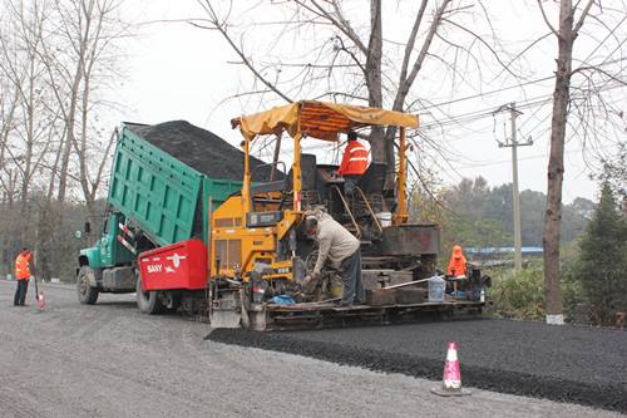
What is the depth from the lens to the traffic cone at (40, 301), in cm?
1369.1
